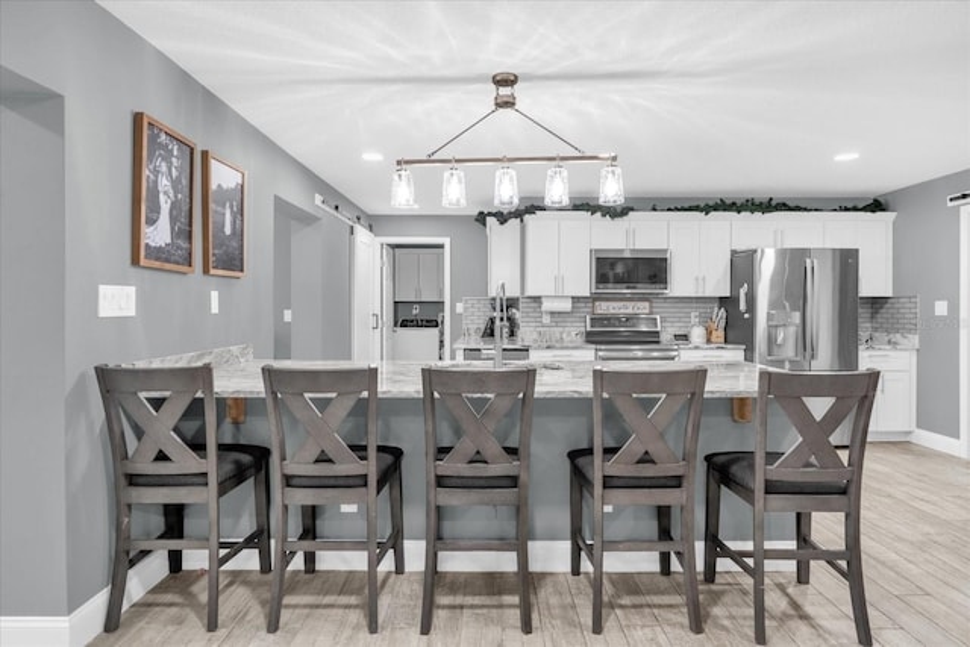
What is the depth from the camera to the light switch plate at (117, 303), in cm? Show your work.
Opposite edges: (97, 301), (136, 301)
True size across the line of sight ≈ 15.2 cm
Size in pixels = 136 - 97 = 39 px
Focal length ≈ 620 px
Distance from the camera = focal length * true size / size in pixels = 620 * 15.2 / 39 = 241.6 cm
